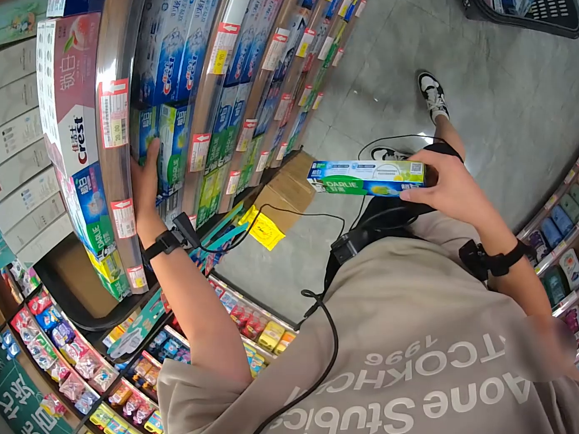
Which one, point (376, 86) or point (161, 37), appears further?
point (376, 86)

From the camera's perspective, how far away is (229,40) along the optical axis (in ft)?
1.105

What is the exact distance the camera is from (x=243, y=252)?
210.7cm

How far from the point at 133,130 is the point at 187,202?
0.798ft

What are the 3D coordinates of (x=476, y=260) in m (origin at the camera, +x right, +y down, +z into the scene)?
(0.281, 0.065, 0.307)

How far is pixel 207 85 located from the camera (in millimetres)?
387

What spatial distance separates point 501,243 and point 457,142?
590 mm

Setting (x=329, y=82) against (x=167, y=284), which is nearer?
(x=167, y=284)

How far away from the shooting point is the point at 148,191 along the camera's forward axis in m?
0.406

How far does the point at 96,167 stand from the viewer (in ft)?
0.905

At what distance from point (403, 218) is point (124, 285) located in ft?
2.146

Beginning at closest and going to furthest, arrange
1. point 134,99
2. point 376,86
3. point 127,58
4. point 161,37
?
point 127,58 → point 161,37 → point 134,99 → point 376,86

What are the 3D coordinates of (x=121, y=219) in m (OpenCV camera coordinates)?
(-0.283, 0.005, 0.367)

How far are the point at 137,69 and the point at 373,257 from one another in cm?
49.4

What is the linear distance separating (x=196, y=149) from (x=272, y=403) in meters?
0.457

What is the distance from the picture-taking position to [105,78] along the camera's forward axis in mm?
201

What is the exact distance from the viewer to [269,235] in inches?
47.91

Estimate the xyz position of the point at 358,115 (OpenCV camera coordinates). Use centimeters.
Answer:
(34.8, -50.6, 118.6)

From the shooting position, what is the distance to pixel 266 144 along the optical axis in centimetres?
87.2

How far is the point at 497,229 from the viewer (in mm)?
259

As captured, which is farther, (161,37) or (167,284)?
(167,284)

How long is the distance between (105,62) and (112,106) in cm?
5.8

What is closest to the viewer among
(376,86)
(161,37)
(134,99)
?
(161,37)
